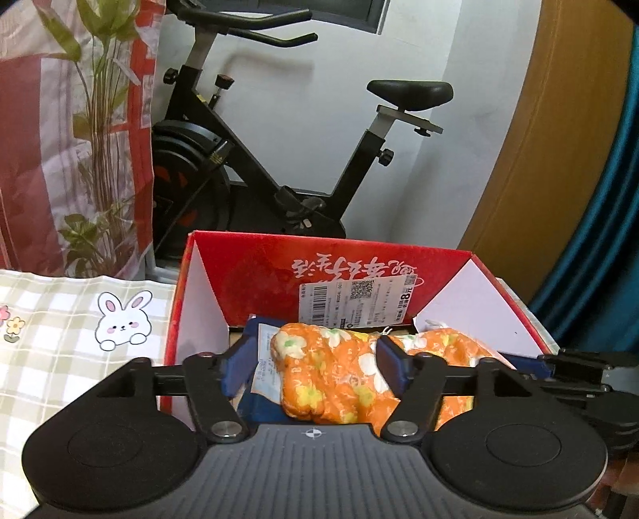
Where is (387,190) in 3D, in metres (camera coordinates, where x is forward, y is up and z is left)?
(1.194, 0.335, -0.310)

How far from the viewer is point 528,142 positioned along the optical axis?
0.465 m

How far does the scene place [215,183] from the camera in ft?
2.893

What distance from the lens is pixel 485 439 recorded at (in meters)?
0.050

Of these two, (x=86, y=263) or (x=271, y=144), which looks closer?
(x=86, y=263)

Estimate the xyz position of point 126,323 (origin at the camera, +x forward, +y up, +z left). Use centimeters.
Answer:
(29.2, -6.2, 21.7)

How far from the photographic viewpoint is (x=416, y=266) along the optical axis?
31.0 centimetres

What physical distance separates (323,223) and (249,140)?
567 millimetres

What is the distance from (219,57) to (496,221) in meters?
1.079

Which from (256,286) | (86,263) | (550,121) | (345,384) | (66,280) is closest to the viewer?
(345,384)

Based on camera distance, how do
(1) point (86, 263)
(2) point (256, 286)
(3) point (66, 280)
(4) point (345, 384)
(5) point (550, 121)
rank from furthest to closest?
(1) point (86, 263), (5) point (550, 121), (3) point (66, 280), (2) point (256, 286), (4) point (345, 384)

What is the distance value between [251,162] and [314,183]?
37.3 centimetres

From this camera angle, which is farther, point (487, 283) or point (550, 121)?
point (550, 121)

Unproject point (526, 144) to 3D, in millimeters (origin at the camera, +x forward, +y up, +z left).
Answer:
(469, 265, -449)

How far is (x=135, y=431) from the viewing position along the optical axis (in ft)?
0.170

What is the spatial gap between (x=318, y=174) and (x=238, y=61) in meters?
0.563

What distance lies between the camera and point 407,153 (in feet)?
3.591

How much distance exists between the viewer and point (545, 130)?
17.29 inches

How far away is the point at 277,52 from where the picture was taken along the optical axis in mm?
876

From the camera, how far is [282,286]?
28.8cm

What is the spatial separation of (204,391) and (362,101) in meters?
1.147

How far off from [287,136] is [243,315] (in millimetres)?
947

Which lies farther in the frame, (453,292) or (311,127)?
(311,127)
